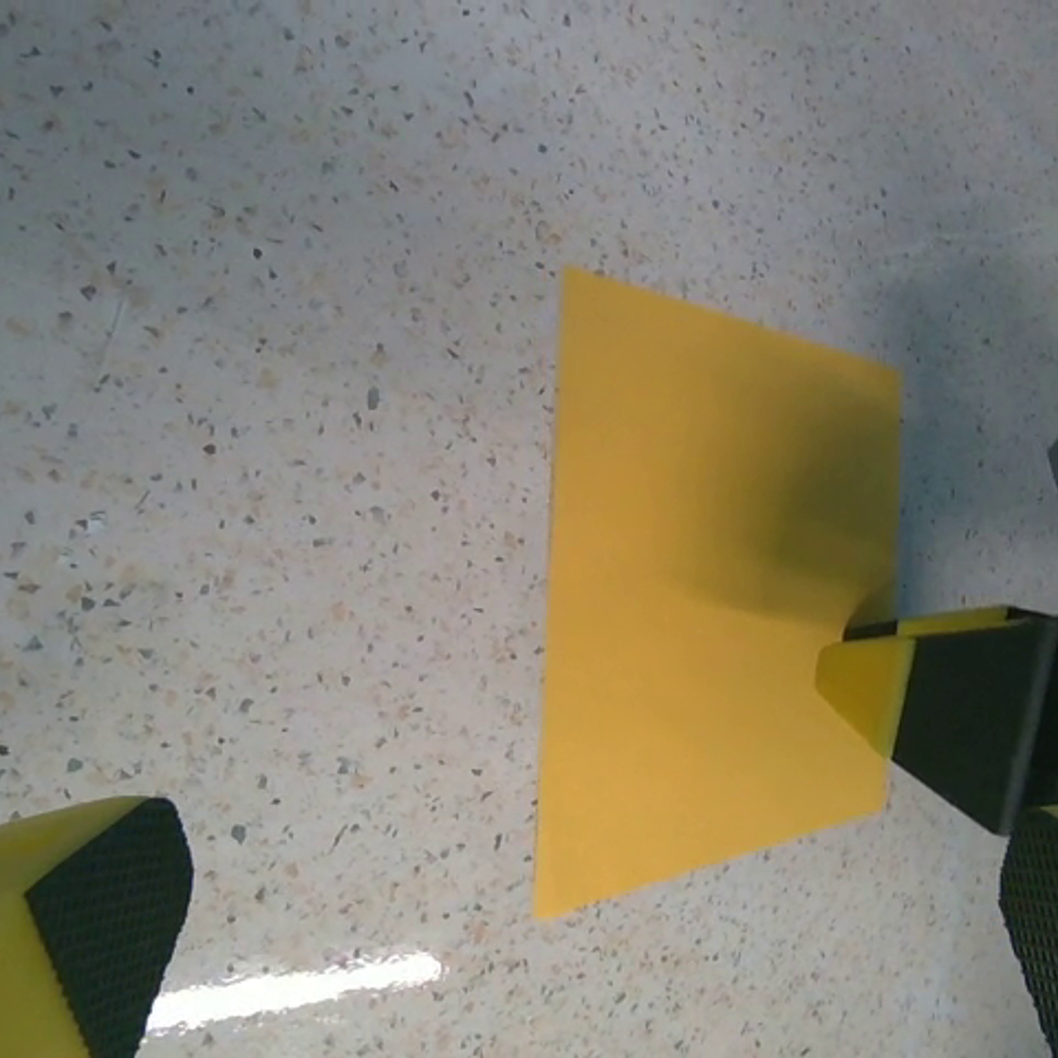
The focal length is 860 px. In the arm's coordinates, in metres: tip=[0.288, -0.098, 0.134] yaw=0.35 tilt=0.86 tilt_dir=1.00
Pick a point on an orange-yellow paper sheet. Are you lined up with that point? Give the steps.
Orange-yellow paper sheet: at (726, 463)
Spot straight below the gripper: (209, 685)
Gap right in the picture: about 0.171 m
Gap up in the picture: about 0.057 m
Picture right, in the arm's axes = (cos(yaw), sin(yaw)) = (cos(0.35), sin(0.35)) = (0.939, 0.343)
Picture up, in the arm's axes = (-sin(yaw), cos(yaw)) = (-0.343, 0.939)
Move = gap right * picture right + gap up * picture up = 0.171 * (0.939, 0.343) + 0.057 * (-0.343, 0.939) = (0.141, 0.112) m
Target = tip + move = (0.288, -0.098) + (0.141, 0.112) = (0.429, 0.014) m
Distance to move = sqrt(0.141^2 + 0.112^2) = 0.180 m
Lined up (within 0.02 m)? 0.180 >= 0.02, so no
